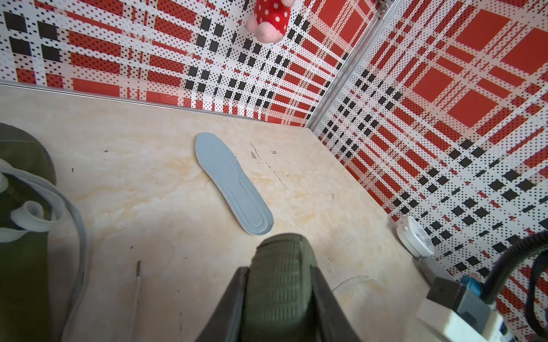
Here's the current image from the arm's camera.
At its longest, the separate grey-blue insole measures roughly 9.1 inches.
